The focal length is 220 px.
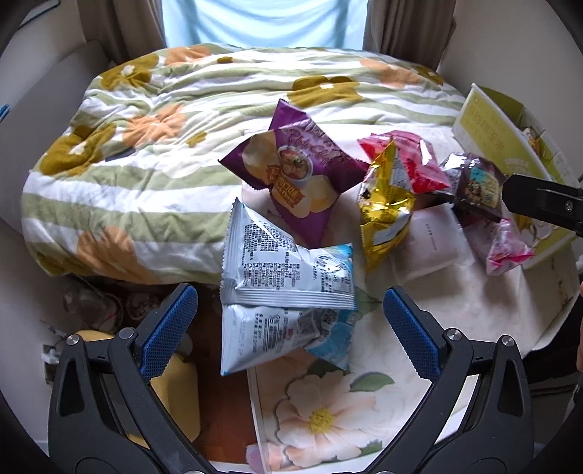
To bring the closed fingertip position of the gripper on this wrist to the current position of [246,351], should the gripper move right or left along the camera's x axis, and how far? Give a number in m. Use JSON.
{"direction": "left", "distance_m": 0.027}

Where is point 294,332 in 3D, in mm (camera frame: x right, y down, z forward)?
(1, 64, 121)

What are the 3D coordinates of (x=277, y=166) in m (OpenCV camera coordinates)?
(-0.013, -0.052, 0.197)

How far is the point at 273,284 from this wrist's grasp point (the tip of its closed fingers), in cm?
1.1

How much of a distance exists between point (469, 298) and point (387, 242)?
5.91 inches

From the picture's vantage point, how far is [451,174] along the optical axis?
0.721 feet

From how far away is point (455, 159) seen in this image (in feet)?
0.73

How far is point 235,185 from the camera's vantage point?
50.0 cm

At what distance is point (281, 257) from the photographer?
0.14m

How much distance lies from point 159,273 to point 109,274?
20.2cm

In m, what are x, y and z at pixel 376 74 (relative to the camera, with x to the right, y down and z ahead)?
(0.356, -0.624, 0.739)

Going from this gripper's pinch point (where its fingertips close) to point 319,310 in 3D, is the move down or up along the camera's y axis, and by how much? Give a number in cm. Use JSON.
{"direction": "down", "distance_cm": 2.1}

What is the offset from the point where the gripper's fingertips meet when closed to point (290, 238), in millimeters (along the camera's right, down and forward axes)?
(-1, -25, 22)

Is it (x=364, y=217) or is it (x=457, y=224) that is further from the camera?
(x=457, y=224)

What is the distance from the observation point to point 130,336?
6.1cm

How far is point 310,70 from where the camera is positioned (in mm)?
730

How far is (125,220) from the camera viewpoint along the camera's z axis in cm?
45.0

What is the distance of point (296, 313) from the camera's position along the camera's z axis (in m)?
0.12

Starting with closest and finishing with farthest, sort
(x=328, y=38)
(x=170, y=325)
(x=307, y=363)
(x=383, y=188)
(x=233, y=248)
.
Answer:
1. (x=170, y=325)
2. (x=233, y=248)
3. (x=307, y=363)
4. (x=383, y=188)
5. (x=328, y=38)

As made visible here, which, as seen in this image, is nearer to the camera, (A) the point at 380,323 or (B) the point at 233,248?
(B) the point at 233,248

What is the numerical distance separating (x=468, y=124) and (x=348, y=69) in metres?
0.65

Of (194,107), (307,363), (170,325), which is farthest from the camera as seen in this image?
(194,107)

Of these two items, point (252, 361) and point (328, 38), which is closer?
point (252, 361)

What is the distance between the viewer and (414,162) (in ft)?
0.69

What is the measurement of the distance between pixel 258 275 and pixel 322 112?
0.61m

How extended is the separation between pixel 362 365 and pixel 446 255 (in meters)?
0.14

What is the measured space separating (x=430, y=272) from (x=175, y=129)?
2.450ft
